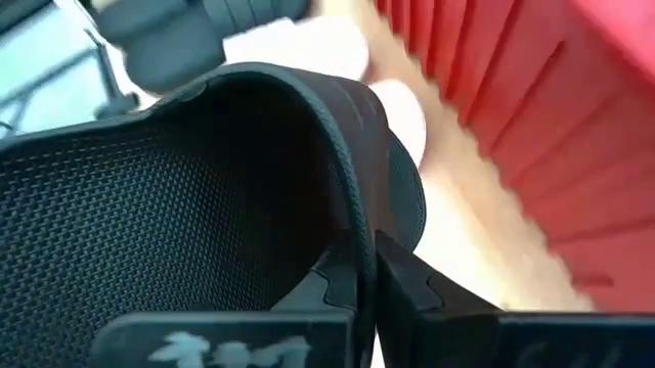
How far does point (580, 245) lie from the point of view of this shot? I need it in cm.
21.1 cm.
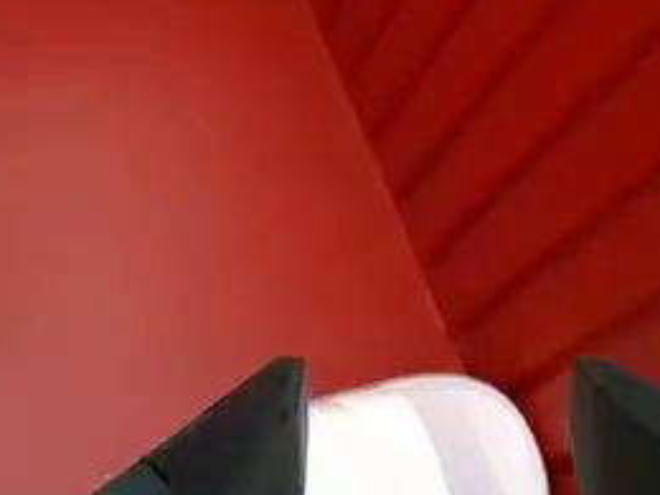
How far does point (262, 79) lie from the point of view of this shot? I need it in cm.
36.0 cm.
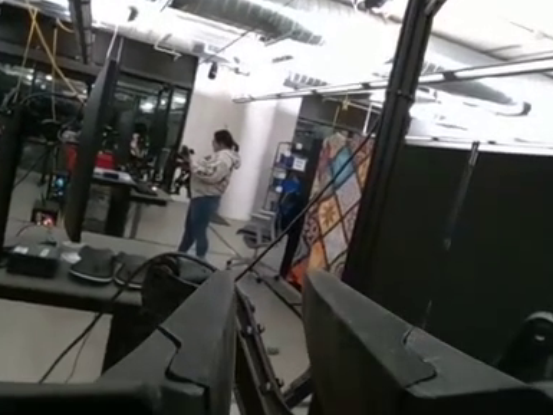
How far does point (23, 296) lie from the point of view of this shot? I need it in cm.
103.9 cm.
